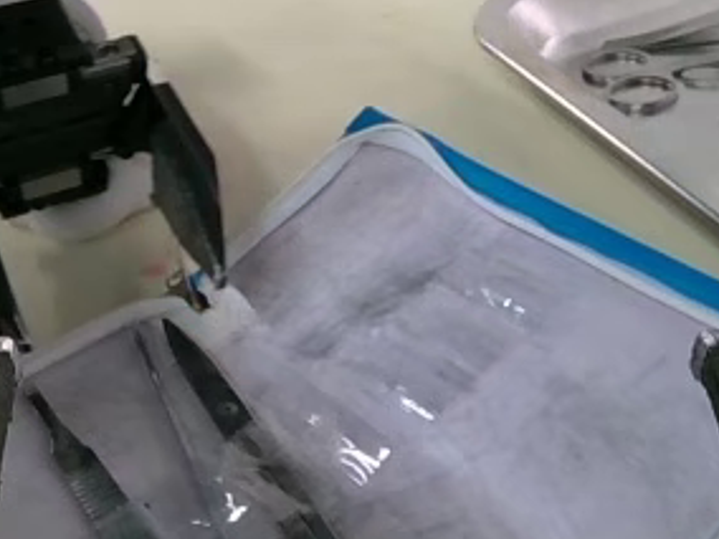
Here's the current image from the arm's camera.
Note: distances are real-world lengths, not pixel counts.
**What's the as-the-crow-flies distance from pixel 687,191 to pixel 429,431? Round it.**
12 centimetres

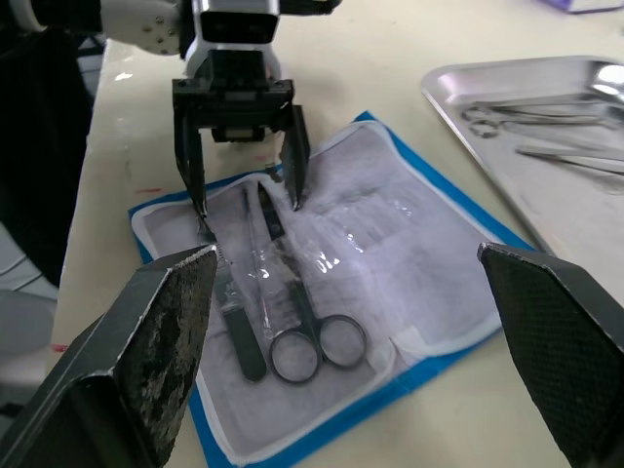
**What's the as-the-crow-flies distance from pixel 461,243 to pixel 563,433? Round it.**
15 centimetres

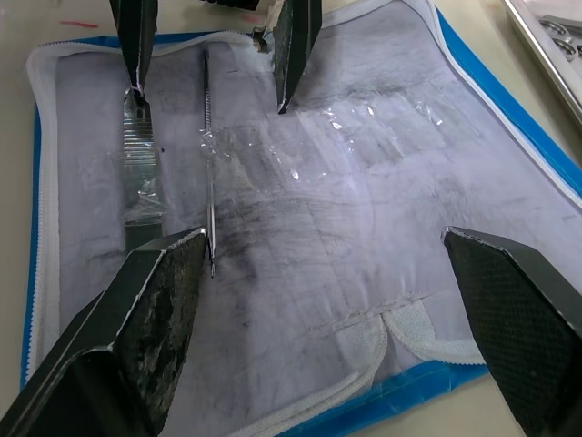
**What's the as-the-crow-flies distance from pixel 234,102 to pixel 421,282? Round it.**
9 centimetres

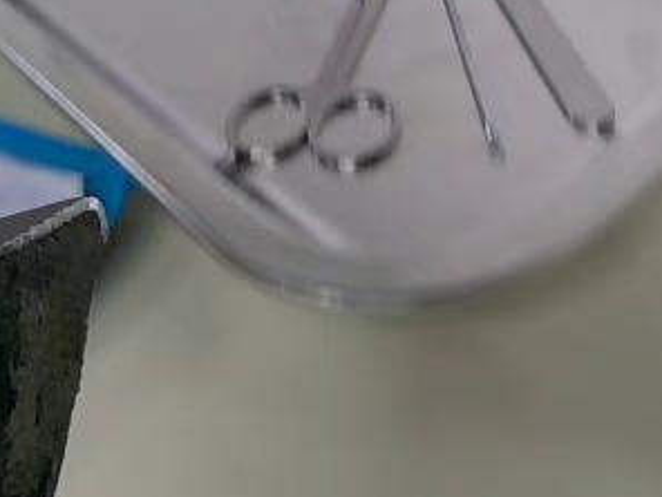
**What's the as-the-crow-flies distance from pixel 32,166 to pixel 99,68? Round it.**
6 centimetres

